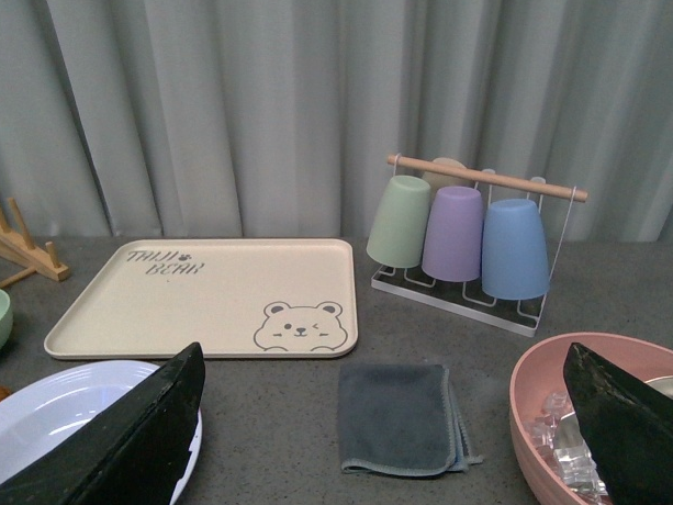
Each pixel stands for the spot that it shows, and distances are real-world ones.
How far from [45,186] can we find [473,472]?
761 mm

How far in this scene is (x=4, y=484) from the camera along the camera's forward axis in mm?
61

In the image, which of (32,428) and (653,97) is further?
(653,97)

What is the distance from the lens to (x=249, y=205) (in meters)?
0.752

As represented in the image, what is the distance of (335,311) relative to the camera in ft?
1.951

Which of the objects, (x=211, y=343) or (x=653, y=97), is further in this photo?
(x=653, y=97)

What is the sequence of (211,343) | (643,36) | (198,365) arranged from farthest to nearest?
1. (643,36)
2. (211,343)
3. (198,365)

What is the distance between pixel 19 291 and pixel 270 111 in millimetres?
457

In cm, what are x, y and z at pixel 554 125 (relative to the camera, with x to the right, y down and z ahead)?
(35.4, -20.5, 70.2)

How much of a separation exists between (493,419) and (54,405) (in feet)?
1.421

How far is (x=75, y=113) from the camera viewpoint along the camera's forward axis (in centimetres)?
68.9

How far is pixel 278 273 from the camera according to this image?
0.678m

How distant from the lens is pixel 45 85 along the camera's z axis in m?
0.645

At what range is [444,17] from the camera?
63.2 centimetres

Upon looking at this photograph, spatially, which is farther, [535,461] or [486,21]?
[486,21]

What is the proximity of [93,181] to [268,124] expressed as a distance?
321mm

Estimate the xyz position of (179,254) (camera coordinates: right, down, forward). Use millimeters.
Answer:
(-262, 3, 731)

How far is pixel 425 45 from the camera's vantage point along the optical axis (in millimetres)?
651

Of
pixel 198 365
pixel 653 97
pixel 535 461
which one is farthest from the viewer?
pixel 653 97

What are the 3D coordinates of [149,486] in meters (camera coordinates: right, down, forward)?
(-0.033, 0.042, 0.077)

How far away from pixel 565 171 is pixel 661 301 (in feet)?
0.826

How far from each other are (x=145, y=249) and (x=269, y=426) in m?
0.439

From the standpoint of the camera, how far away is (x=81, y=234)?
2.562 feet
